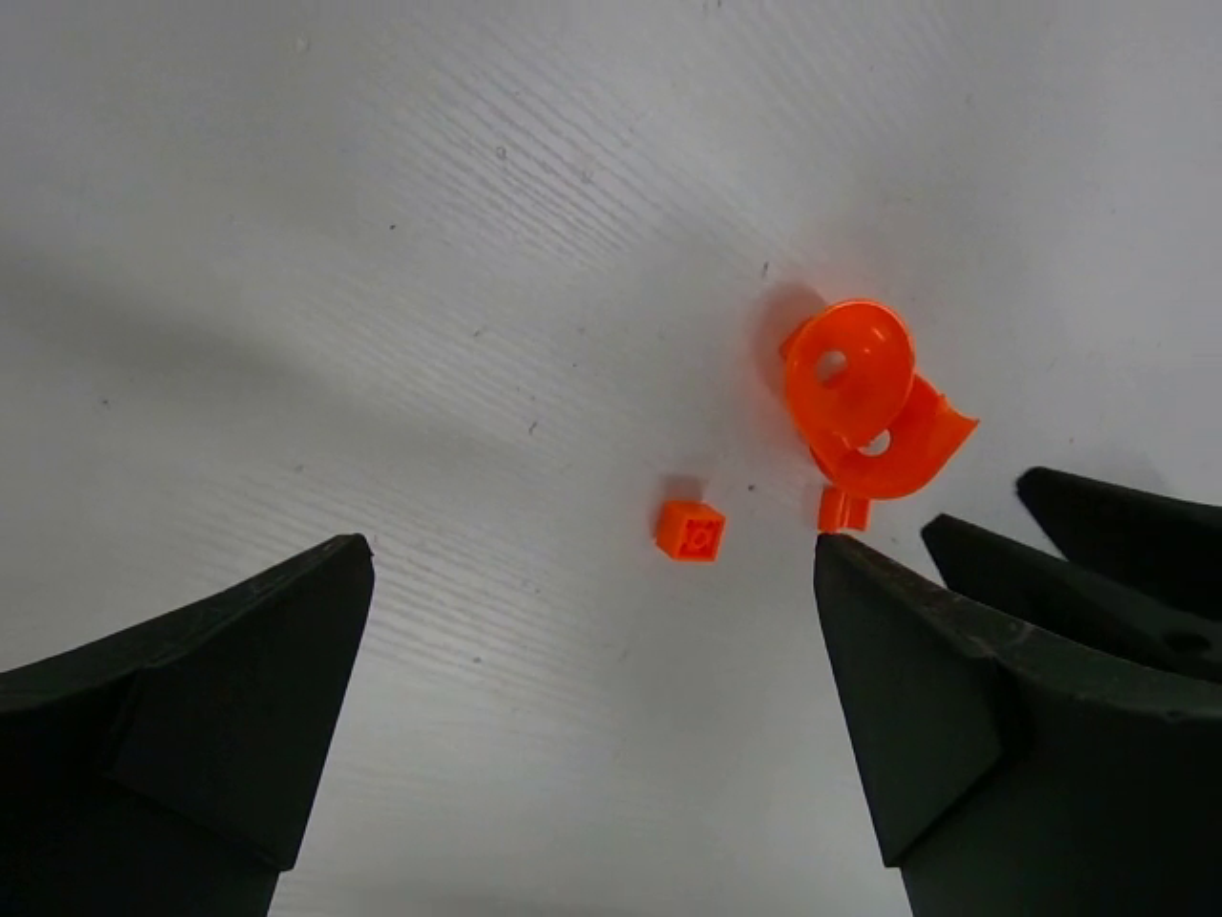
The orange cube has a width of 21mm.
